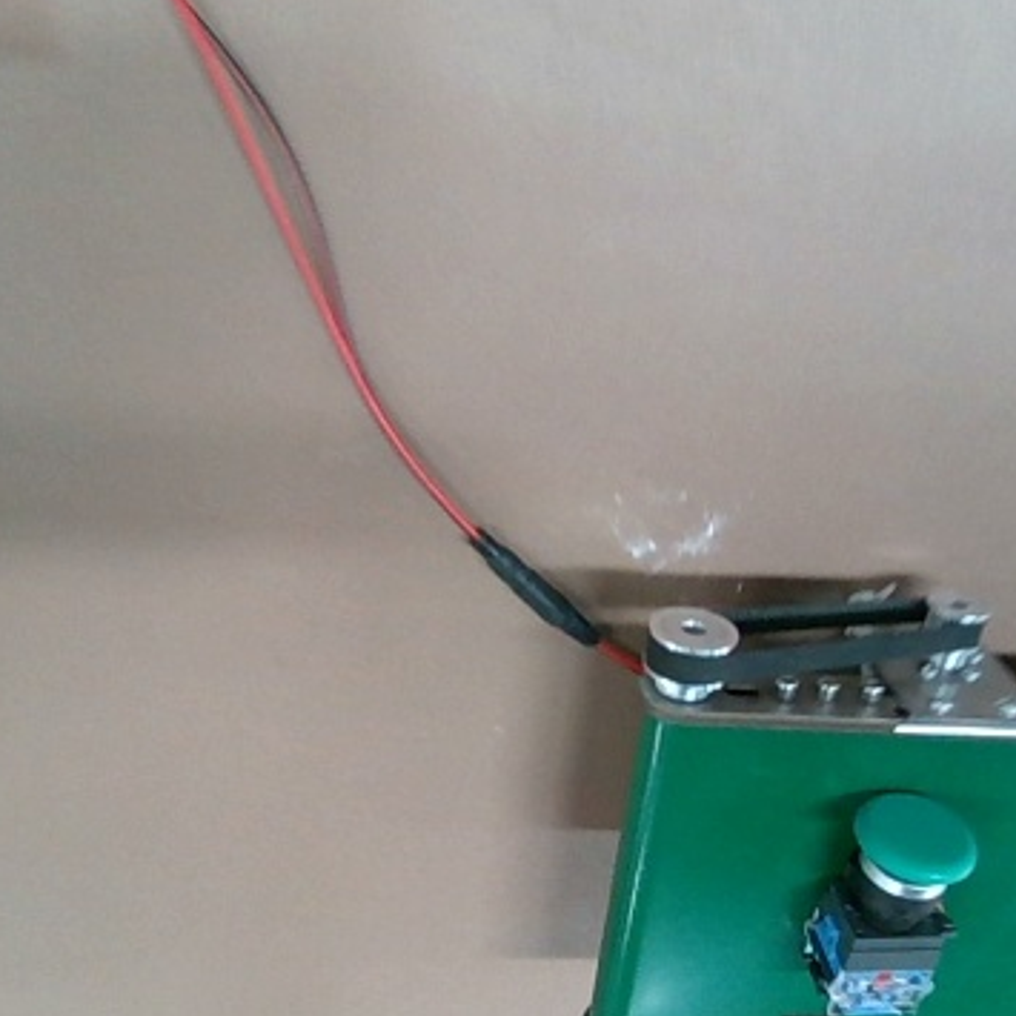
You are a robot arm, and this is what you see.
The green button is roughly 3.9 centimeters across.
Along the camera's viewing axis, the green button is 35.8 centimeters out.
